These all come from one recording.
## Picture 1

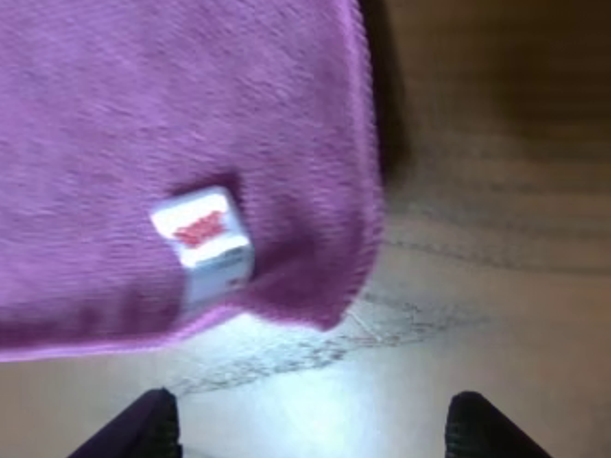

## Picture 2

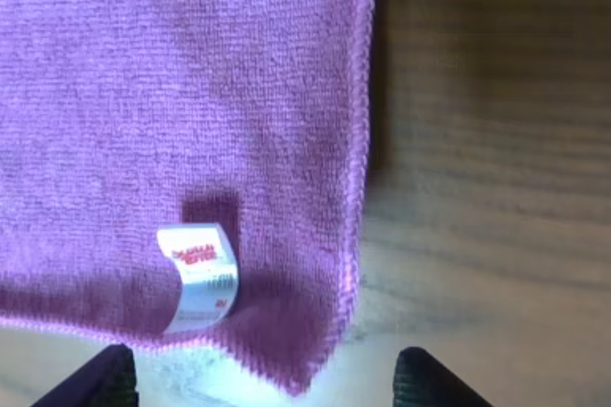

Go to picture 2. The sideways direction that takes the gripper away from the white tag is right.
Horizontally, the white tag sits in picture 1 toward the left.
